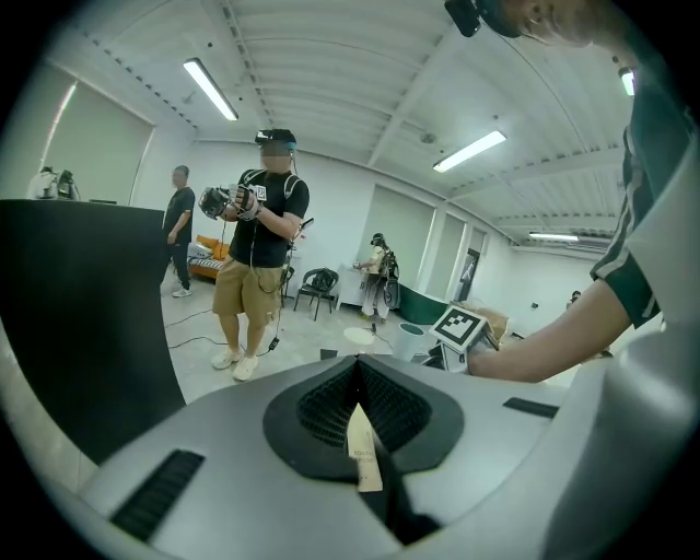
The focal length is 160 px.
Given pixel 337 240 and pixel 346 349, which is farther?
pixel 337 240

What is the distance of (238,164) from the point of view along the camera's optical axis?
245.1 centimetres

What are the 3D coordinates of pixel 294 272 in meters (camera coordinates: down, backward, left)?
(-0.074, -2.773, 0.987)

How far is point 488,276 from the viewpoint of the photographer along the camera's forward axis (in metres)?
3.928

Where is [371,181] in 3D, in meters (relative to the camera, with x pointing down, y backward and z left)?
(-1.922, -3.016, -0.390)

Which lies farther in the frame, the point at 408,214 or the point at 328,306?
the point at 408,214

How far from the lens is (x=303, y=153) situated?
266.7 cm

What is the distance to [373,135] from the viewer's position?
2086 mm

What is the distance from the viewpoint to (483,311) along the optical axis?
281.2 centimetres

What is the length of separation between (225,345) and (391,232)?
330.1cm

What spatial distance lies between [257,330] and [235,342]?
11.67 inches

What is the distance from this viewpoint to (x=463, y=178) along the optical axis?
2.473 meters

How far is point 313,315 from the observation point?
7.859 feet

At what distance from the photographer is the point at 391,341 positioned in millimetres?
2234

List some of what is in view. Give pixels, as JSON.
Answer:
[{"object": "small beige sachet", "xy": [363, 451]}]

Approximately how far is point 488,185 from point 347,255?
2879 millimetres

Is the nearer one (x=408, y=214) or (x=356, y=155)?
(x=356, y=155)

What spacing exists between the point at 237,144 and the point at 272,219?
11.217 feet
